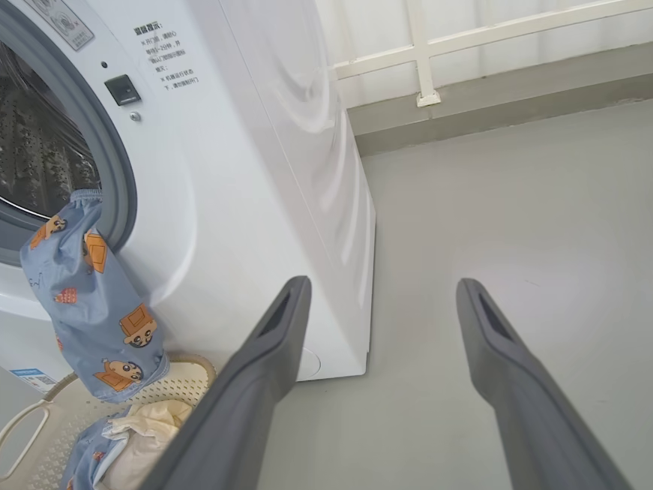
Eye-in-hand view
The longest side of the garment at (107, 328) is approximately 23.3 centimeters.
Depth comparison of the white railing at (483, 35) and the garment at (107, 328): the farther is the white railing.
